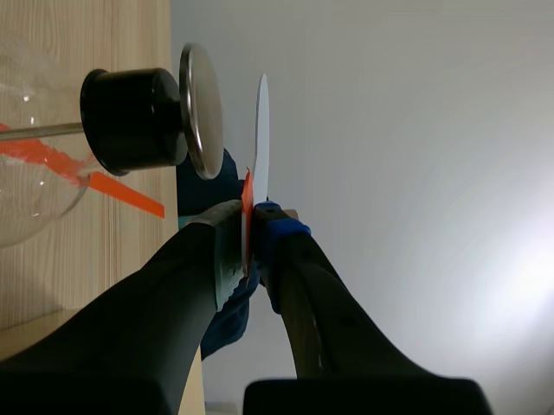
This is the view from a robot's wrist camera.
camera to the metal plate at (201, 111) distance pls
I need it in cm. about 12.2 cm
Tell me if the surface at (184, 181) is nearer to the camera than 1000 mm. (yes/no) yes
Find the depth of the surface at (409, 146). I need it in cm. about 108.0 cm
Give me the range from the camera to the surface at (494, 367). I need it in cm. about 179.7 cm
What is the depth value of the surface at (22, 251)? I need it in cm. about 22.9 cm
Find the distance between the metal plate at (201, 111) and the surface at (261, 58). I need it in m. about 0.890 m
